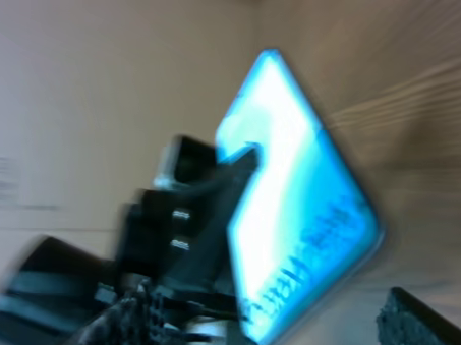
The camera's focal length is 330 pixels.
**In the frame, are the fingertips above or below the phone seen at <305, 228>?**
below

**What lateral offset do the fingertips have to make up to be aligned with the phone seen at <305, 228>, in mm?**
right by 11 millimeters

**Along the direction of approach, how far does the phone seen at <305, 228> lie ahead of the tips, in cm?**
3.4 centimeters

